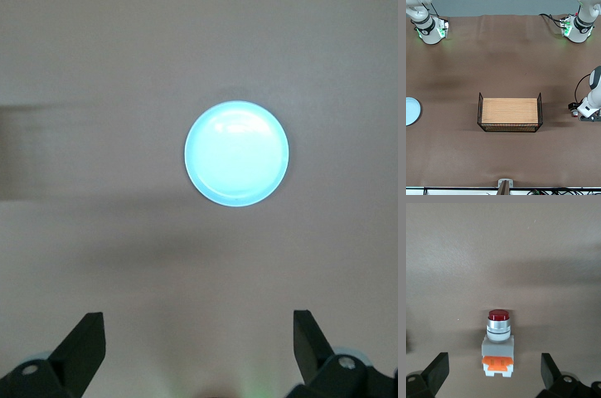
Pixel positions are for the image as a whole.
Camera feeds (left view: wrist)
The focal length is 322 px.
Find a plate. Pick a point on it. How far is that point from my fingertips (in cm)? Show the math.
Where the fingertips would meet: pixel (199, 317), depth: about 16.4 cm
Plate: pixel (236, 154), depth: about 58.5 cm
Ahead = object depth - fingertip depth = 58.5 - 16.4 = 42.1 cm
Right of the fingertips: about 4.1 cm
Down from the fingertips: about -14.3 cm
Total distance = sqrt(ahead^2 + right^2 + down^2) = sqrt(42.1^2 + 4.1^2 + (-14.3)^2) = 44.7 cm
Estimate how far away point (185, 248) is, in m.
0.62
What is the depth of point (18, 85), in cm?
56.8
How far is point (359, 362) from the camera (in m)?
0.10
